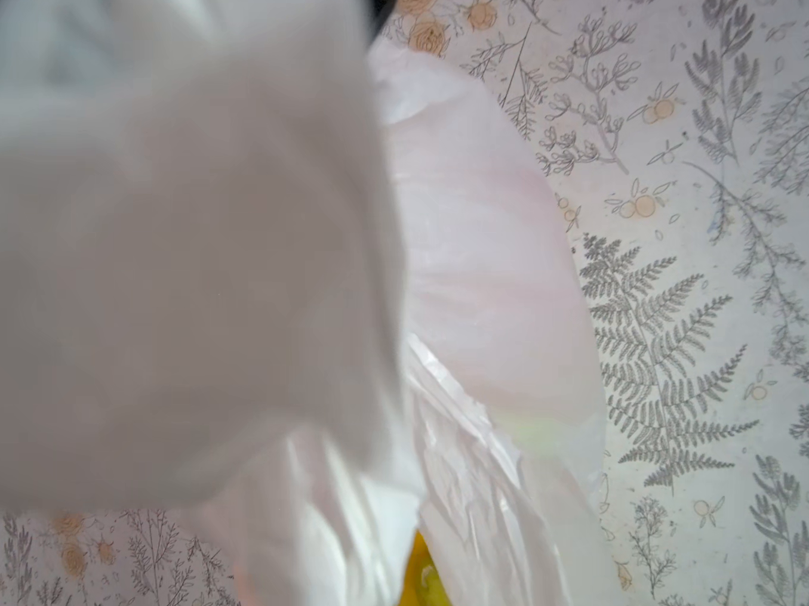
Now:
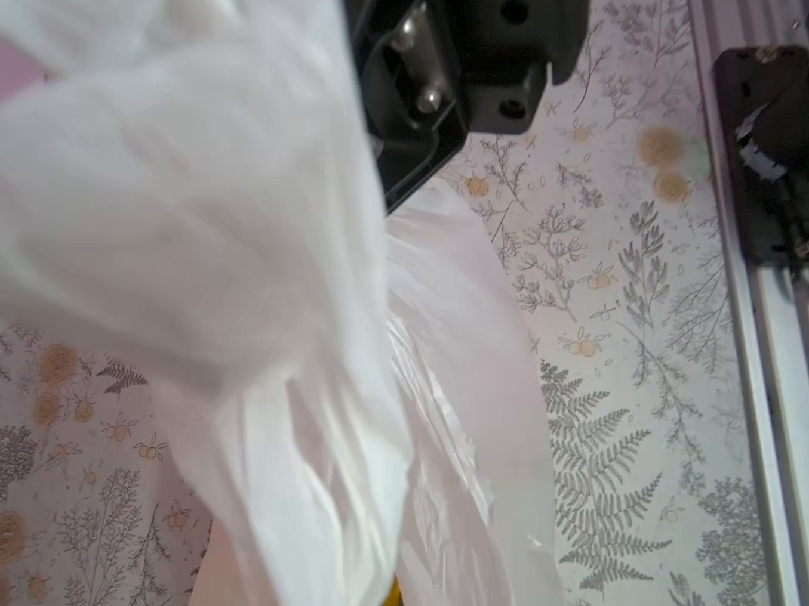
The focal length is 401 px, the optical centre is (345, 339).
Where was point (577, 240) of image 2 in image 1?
[625, 58]
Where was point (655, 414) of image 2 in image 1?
[738, 273]
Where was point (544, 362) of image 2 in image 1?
[588, 237]
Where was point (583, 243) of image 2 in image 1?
[634, 61]
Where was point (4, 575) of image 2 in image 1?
[75, 544]
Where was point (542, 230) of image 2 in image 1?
[575, 56]
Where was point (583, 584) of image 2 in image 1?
[648, 481]
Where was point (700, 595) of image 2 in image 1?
[794, 475]
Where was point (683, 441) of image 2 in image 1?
[777, 300]
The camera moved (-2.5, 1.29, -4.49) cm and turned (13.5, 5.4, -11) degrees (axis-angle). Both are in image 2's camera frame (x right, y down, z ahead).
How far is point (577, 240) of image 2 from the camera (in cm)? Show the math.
In image 1: (625, 58)
Lens distortion: small, but non-square pixels can throw off triangulation
Estimated depth ≈ 35.1 cm
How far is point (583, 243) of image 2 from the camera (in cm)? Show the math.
In image 1: (634, 61)
Lens distortion: small, but non-square pixels can throw off triangulation
Estimated depth ≈ 35.0 cm
